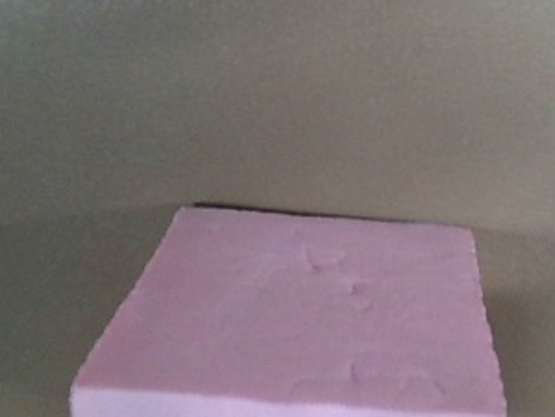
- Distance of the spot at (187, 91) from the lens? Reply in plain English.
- 14.9 cm or so.
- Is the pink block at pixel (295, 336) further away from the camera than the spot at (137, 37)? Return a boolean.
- False
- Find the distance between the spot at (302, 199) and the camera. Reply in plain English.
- Roughly 15.5 cm from the viewpoint.
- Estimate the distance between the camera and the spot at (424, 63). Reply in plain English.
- 13.6 cm, roughly.
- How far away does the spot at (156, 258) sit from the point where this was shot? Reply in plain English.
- 13.2 cm, roughly.
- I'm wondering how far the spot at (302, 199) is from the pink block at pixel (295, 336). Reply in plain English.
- About 4.9 cm, straight-line.
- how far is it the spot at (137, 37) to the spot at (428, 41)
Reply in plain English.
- They're about 5.8 cm apart.
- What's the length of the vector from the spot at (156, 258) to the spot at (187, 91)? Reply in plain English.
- Straight line: 3.7 cm.
